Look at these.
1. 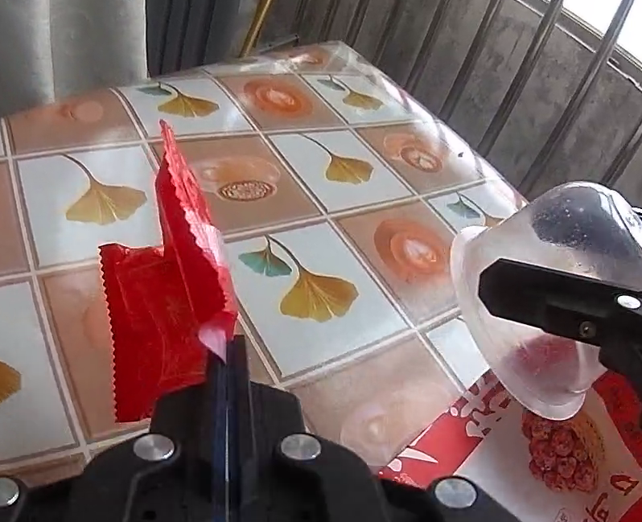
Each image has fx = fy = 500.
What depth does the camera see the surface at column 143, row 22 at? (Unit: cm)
65.4 cm
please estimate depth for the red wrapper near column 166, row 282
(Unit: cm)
12.3 cm
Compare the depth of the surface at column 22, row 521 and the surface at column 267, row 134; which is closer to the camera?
the surface at column 22, row 521
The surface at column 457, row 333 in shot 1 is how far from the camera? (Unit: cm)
30.1 cm
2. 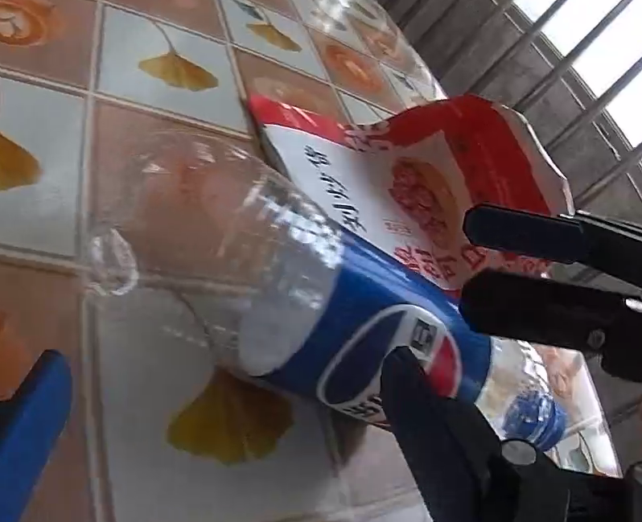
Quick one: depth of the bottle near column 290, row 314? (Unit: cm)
14.1 cm
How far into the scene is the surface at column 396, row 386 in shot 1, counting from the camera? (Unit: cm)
25.8 cm
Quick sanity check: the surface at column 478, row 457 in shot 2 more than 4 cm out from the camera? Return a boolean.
true
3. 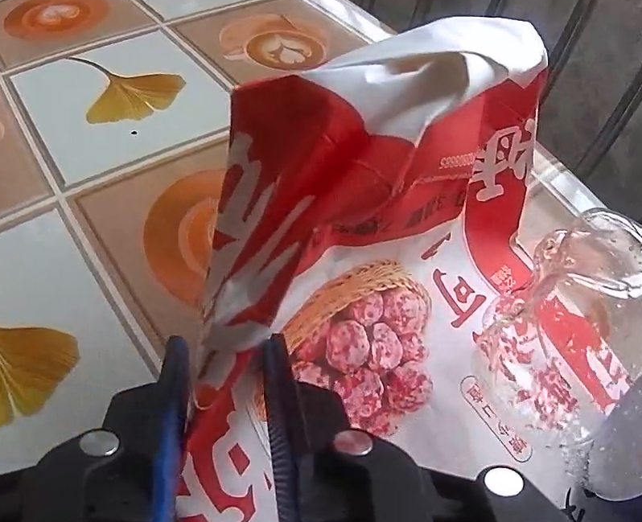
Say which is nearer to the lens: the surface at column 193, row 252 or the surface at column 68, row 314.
the surface at column 68, row 314
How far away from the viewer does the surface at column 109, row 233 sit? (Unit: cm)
16.1 cm
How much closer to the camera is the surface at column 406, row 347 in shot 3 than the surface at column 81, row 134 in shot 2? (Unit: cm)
4.0 cm
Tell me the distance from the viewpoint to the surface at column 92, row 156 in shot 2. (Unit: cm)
19.2 cm
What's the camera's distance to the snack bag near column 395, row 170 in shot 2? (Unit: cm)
35.7 cm
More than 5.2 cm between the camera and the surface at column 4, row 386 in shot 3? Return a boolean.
true
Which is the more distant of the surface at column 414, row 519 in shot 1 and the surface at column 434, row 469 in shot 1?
the surface at column 434, row 469 in shot 1
